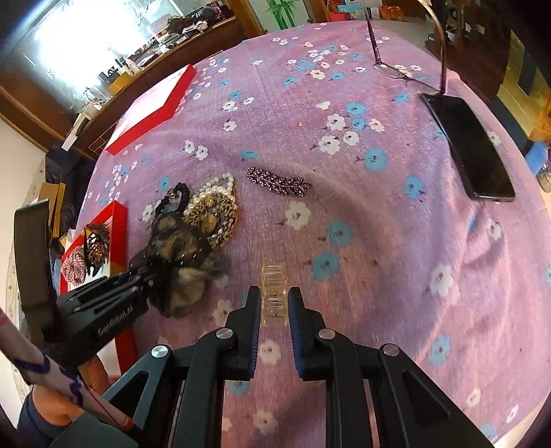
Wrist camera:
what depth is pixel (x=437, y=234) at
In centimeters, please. 12.8
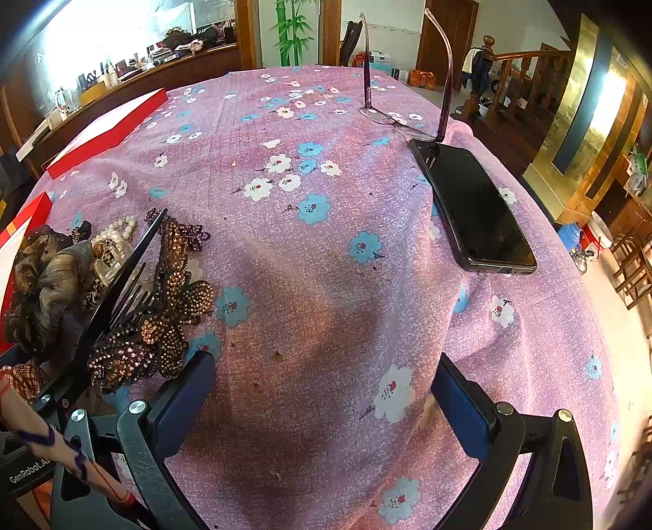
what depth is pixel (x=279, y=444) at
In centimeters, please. 9.1
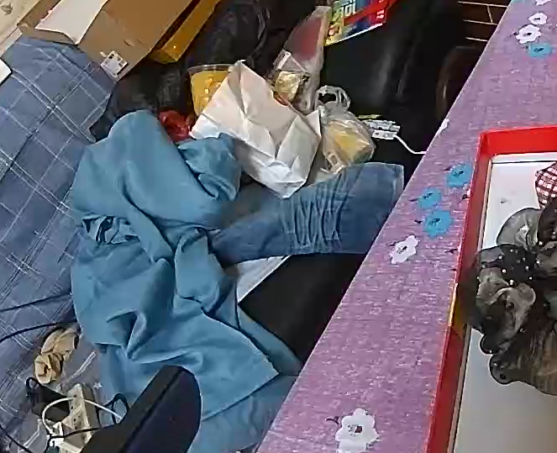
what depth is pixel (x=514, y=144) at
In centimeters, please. 30.4
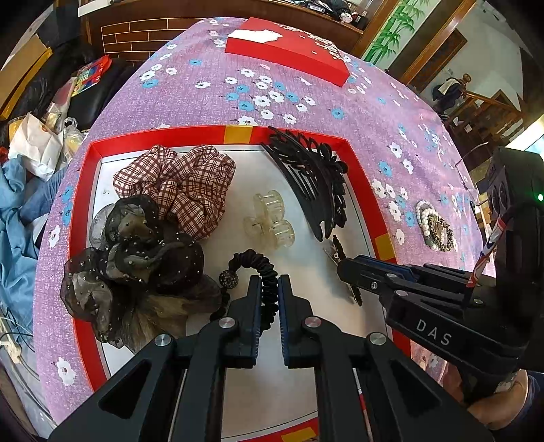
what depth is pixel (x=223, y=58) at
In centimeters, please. 26.3
